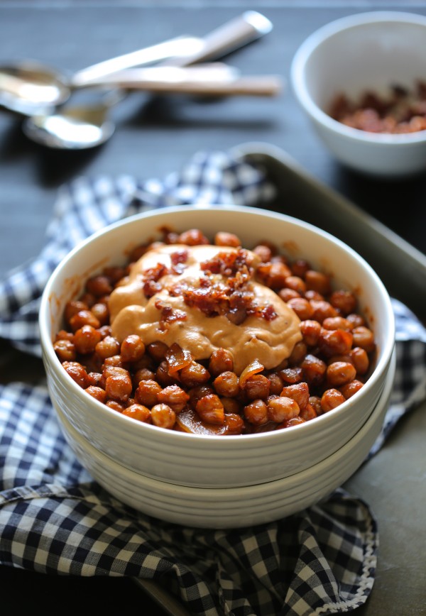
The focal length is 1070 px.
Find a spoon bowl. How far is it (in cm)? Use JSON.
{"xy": [71, 128], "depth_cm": 67.2}
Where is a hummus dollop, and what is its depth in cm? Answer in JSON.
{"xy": [204, 305], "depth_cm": 44.3}
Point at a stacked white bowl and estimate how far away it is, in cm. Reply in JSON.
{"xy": [213, 458], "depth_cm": 40.0}
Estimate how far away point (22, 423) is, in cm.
48.4
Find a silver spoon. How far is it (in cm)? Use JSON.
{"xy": [97, 119], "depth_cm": 67.7}
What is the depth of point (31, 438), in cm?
47.8
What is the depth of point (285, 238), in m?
0.504
